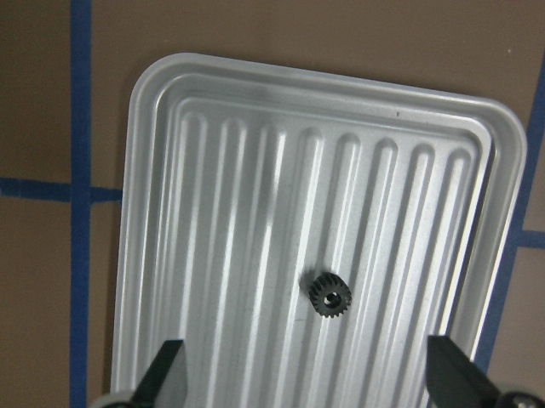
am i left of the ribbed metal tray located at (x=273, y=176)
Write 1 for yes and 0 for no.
0
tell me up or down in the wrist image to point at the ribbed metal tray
Up
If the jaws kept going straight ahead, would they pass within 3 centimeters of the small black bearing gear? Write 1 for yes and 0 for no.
1
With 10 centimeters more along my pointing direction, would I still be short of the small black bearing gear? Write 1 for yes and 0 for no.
0
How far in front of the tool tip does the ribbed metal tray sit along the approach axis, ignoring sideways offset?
~5.5 centimeters
